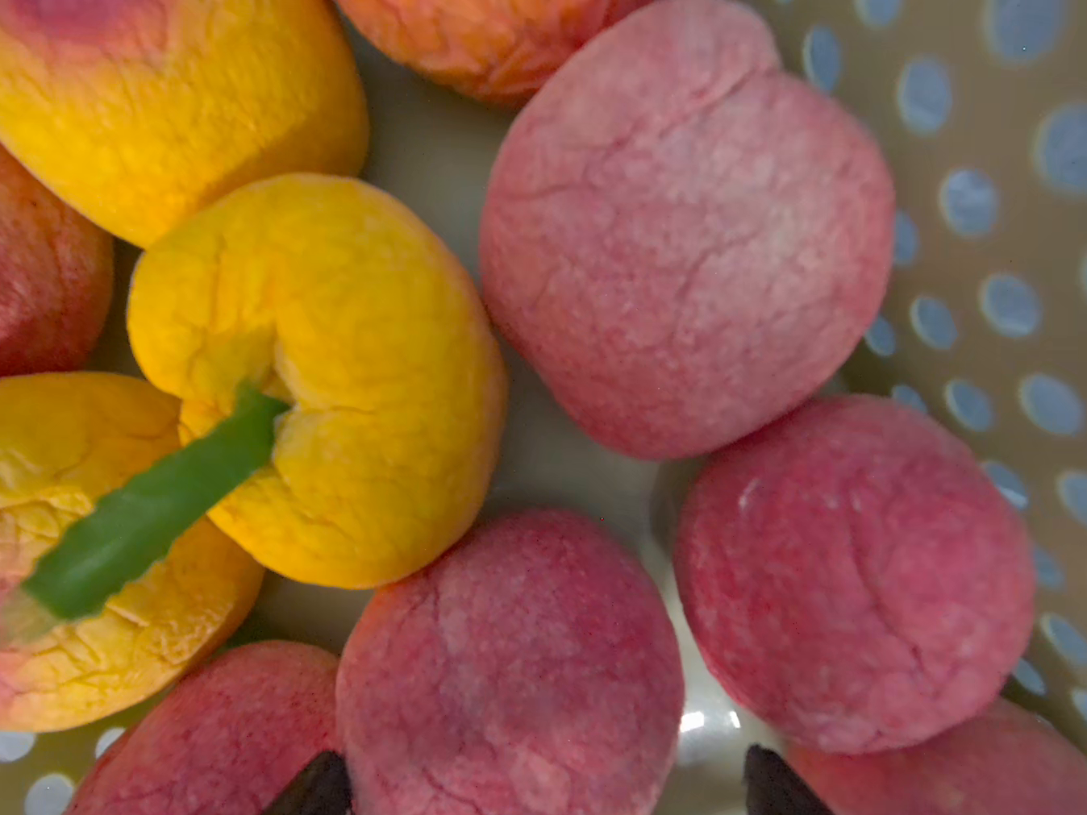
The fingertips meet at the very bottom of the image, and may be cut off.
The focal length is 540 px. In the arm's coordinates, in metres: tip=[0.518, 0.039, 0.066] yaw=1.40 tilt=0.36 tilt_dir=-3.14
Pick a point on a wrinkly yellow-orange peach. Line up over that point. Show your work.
Wrinkly yellow-orange peach: pixel (151, 102)
Going straight down, the gripper lands at: (548, 782)
Gap right in the image ≈ -0.063 m
Gap up in the image ≈ 0.104 m
Image right, in the arm's axes = (cos(yaw), sin(yaw)) = (cos(1.40), sin(1.40)) = (0.170, 0.985)
Image up, in the arm's axes = (-sin(yaw), cos(yaw)) = (-0.985, 0.170)
Move = gap right × image right + gap up × image up = -0.063 × (0.170, 0.985) + 0.104 × (-0.985, 0.170) = (-0.113, -0.044) m
Target = tip + move = (0.518, 0.039) + (-0.113, -0.044) = (0.405, -0.005) m
Distance to move = √((-0.113)² + (-0.044)²) = 0.121 m
Lined up before the move (within 0.02 m)? 0.121 ≥ 0.02, so no
